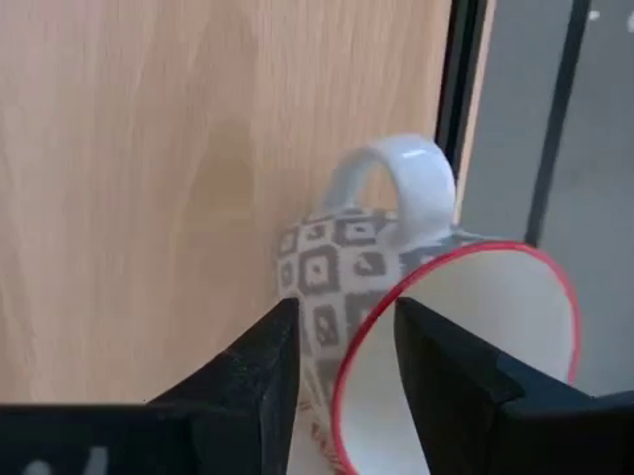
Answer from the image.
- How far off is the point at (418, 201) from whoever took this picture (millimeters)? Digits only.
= 122
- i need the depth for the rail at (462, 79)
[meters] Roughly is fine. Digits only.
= 0.24
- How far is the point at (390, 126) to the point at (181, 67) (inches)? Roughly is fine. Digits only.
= 4
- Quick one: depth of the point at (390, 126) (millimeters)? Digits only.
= 218
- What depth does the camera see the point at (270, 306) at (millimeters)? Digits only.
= 220
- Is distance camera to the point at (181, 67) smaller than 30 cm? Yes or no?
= Yes
